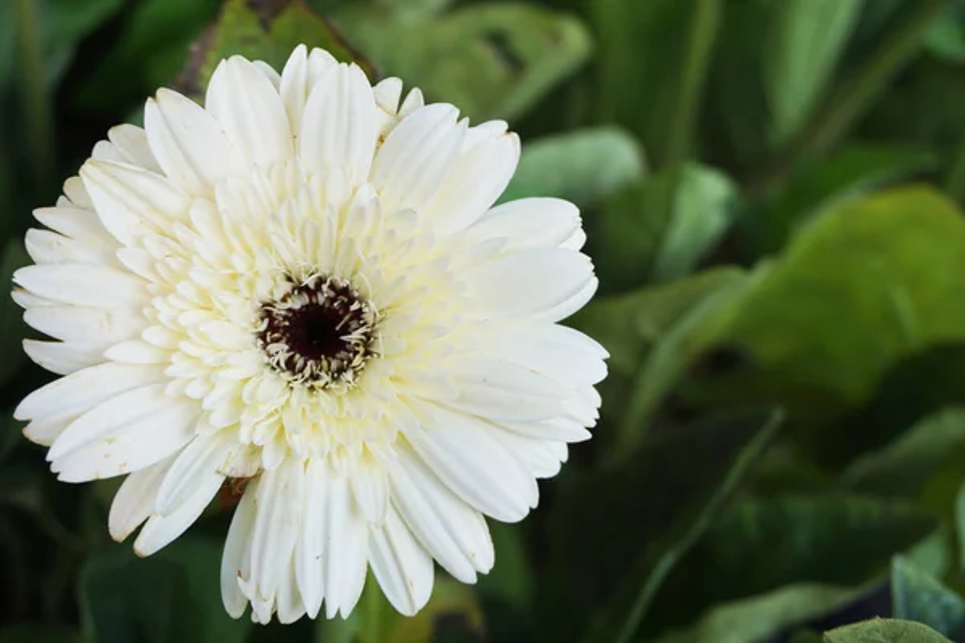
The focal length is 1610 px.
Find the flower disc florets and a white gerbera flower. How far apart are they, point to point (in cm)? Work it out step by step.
Flower disc florets: pixel (319, 333), depth: about 27.7 cm
White gerbera flower: pixel (309, 331), depth: about 27.6 cm
Gap across the image: about 0.2 cm
Depth gap = 27.7 - 27.6 = 0.1 cm
Distance = sqrt(gap across the image^2 + depth gap^2) = sqrt(0.2^2 + 0.1^2) = 0.2 cm
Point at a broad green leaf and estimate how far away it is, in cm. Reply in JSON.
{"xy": [792, 548], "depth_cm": 37.7}
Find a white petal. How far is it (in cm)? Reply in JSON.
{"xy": [312, 537], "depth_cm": 25.7}
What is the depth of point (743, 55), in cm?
49.7
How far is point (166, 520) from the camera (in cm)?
25.8
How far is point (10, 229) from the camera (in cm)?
41.3
